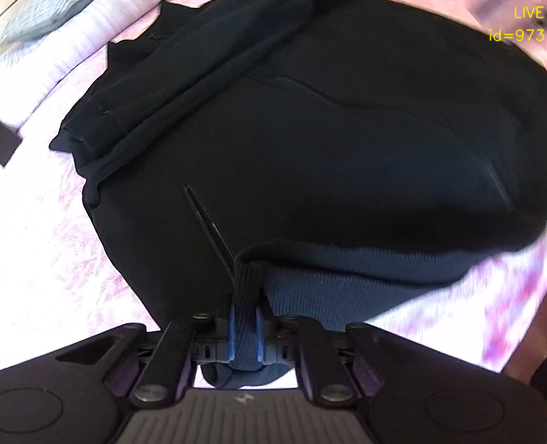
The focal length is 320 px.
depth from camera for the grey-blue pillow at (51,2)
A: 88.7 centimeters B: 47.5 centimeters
B
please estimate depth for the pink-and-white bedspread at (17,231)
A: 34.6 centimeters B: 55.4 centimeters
A
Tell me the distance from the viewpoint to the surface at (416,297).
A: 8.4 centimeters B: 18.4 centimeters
B
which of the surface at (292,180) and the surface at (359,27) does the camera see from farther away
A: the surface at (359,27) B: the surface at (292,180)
A
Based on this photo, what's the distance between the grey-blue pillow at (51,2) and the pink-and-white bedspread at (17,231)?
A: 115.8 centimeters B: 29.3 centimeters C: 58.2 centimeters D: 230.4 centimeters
C
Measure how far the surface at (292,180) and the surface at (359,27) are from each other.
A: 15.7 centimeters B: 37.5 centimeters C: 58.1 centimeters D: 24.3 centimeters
D
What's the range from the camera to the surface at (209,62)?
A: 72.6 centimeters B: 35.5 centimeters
B
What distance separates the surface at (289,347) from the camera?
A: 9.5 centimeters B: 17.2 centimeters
A
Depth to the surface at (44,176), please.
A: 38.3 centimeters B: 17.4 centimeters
A
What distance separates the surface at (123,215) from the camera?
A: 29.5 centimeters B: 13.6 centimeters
A
